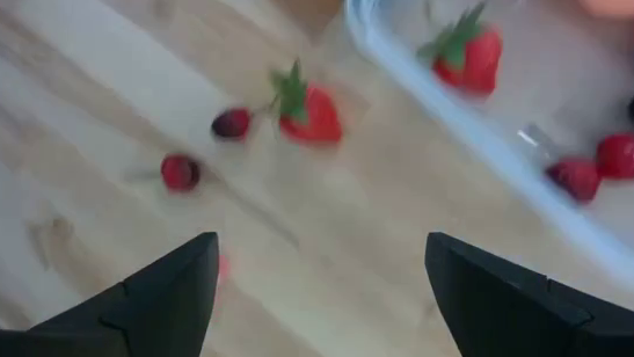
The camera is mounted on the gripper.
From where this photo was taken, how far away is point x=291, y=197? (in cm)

22.5

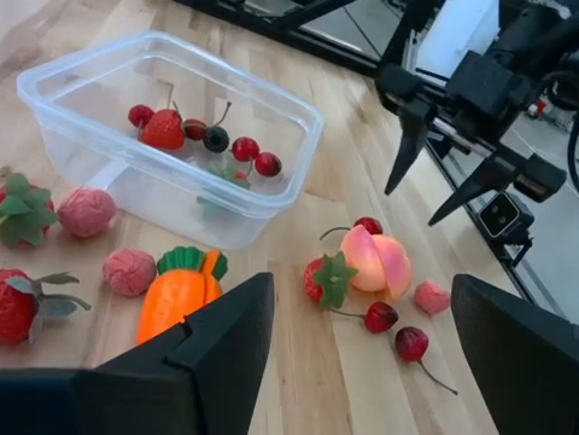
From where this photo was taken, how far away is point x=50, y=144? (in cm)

24.9

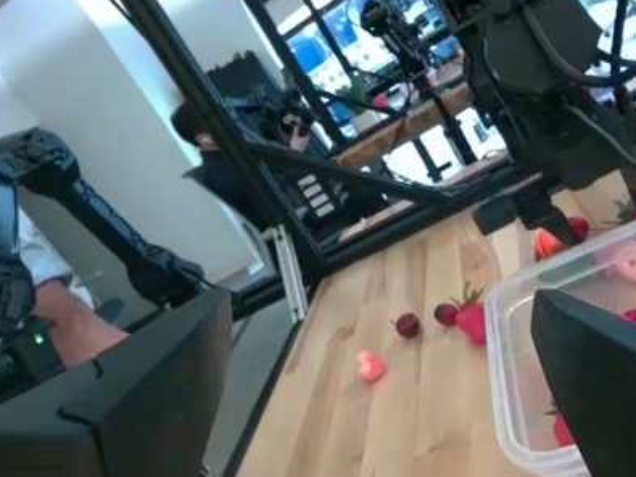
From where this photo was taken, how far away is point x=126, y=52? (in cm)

382.4

